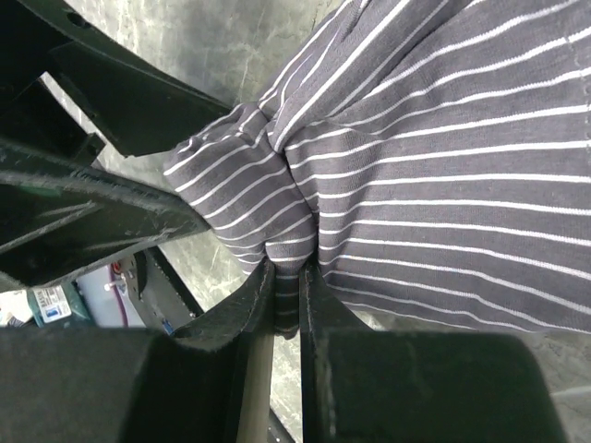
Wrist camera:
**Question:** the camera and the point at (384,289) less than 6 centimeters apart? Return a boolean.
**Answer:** false

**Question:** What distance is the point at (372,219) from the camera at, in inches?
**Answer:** 4.5

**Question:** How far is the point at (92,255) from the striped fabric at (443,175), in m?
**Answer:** 0.132

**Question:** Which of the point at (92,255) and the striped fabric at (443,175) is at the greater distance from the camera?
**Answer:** point at (92,255)

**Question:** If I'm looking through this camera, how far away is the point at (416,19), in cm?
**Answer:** 8.1

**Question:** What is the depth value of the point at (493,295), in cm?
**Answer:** 9.6

